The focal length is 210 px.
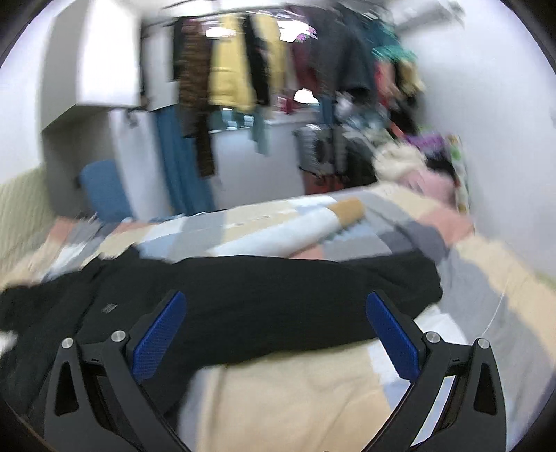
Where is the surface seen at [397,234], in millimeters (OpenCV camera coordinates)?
(320, 12, 496)

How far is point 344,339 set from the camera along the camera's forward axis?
0.818ft

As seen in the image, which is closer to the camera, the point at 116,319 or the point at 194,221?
the point at 116,319

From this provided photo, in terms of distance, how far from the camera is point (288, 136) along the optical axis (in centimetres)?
206.3

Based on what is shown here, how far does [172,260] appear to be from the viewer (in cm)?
53.2

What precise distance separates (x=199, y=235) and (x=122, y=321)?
39.1cm

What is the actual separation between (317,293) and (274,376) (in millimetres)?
128

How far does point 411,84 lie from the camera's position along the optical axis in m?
1.028

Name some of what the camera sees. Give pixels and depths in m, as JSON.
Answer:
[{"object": "cuff", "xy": [424, 282], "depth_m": 0.293}]

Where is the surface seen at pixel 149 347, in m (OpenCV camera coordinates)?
(-0.050, 0.047, 0.065)

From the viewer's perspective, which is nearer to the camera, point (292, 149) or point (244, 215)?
point (244, 215)

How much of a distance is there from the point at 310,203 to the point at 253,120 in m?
1.079

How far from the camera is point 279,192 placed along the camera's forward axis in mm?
2302

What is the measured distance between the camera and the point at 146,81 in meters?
1.410

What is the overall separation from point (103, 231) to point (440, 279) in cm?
127.4

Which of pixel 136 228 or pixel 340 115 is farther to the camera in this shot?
pixel 340 115

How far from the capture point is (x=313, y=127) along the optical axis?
160.4 cm

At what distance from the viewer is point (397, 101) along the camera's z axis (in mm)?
1357
